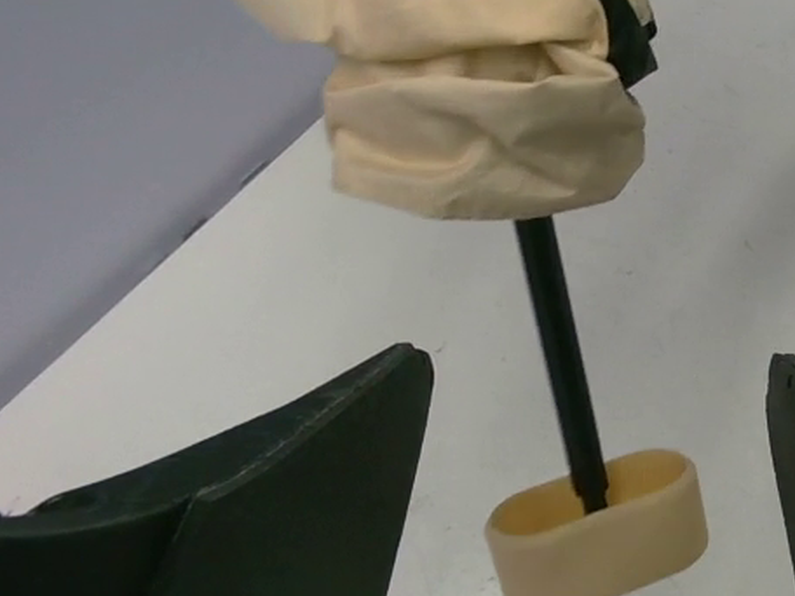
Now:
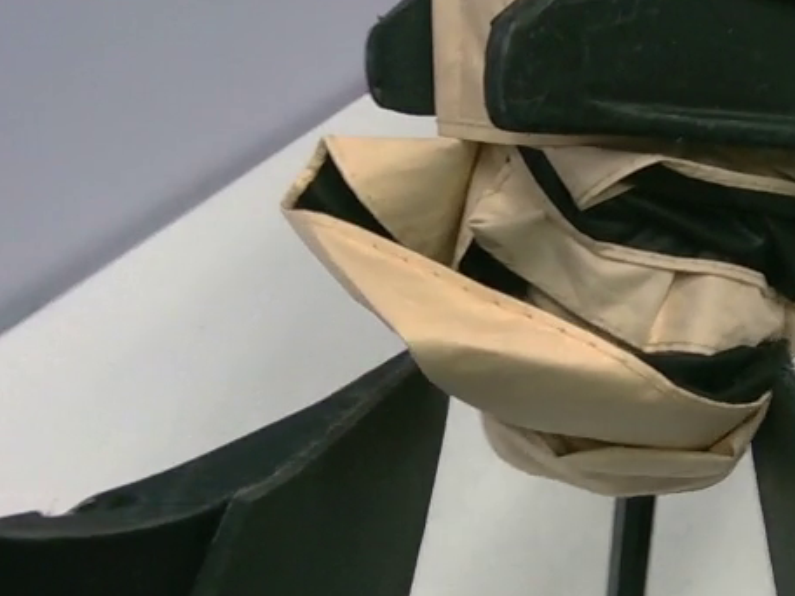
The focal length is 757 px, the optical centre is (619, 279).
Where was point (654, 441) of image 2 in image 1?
moved
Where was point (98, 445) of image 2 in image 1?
[330, 286]
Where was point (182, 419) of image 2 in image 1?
[396, 261]
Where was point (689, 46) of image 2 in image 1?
moved
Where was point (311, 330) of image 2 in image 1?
hidden
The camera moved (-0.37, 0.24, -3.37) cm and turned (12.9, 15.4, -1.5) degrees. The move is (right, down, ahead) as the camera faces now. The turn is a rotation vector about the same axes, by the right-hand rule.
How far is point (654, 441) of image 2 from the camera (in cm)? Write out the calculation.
Same point in image 1: it moved, so can't triangulate
Estimated depth ≈ 11.9 cm
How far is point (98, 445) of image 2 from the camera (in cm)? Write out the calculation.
Same point in image 1: (330, 286)
Lens distortion: too large to triangulate
Estimated depth ≈ 47.6 cm
